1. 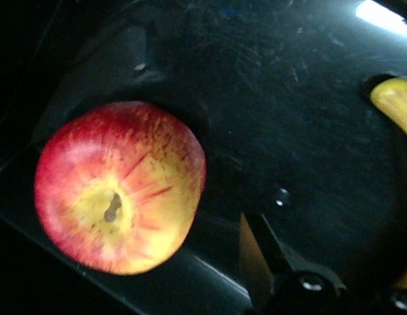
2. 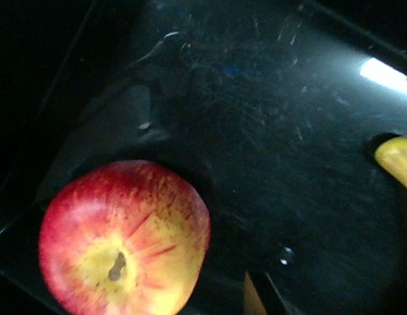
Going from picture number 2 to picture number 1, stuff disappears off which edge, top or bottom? Top
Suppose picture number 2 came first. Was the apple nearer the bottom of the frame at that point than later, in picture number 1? Yes
